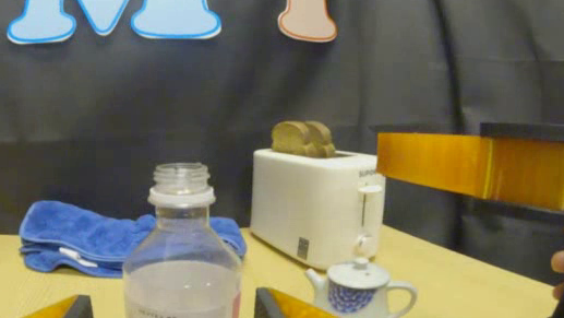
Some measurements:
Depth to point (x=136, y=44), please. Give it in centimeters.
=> 50.3cm
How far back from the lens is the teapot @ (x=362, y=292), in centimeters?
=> 29.0cm
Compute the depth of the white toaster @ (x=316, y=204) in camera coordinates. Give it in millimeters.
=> 484mm
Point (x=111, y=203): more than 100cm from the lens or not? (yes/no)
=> no
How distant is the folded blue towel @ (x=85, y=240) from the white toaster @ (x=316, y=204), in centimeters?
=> 35.3cm
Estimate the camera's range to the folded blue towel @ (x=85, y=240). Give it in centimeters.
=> 46.0cm
